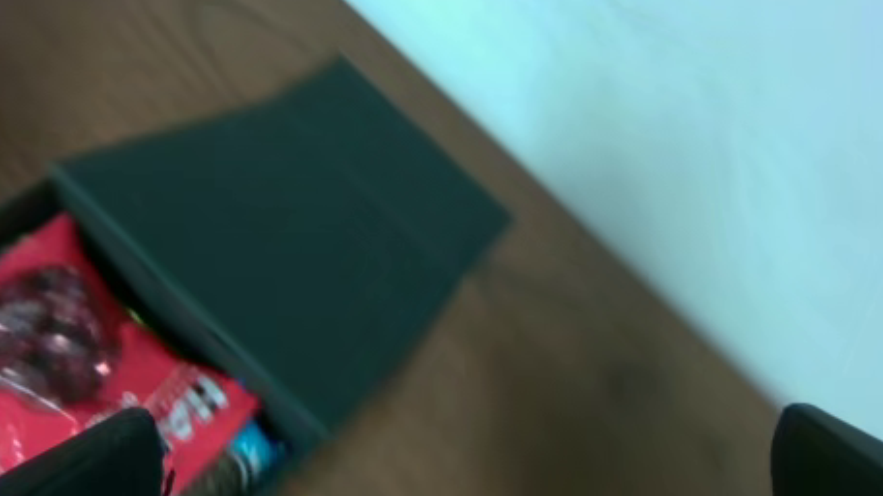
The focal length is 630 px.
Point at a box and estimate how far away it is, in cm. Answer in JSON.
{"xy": [289, 227], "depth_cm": 39.6}
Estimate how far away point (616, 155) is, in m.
0.494
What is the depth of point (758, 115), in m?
0.407
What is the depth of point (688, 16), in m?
0.394
